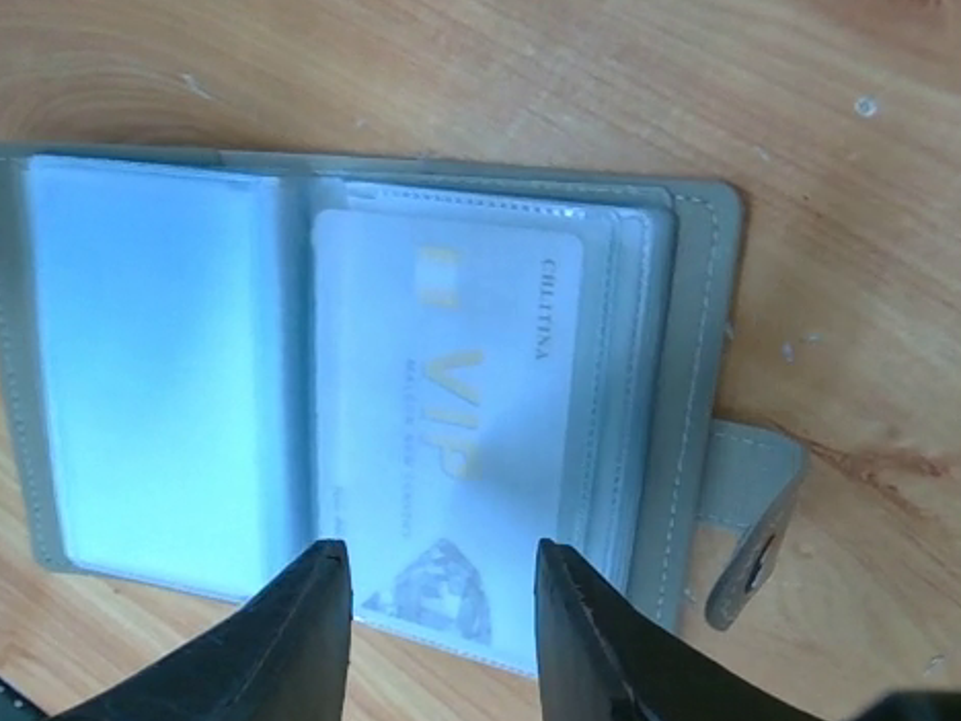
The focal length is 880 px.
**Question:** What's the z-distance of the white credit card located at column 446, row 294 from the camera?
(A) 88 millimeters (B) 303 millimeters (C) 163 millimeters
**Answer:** C

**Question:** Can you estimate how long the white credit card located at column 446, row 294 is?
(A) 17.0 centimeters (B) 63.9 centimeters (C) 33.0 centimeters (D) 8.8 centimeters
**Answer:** D

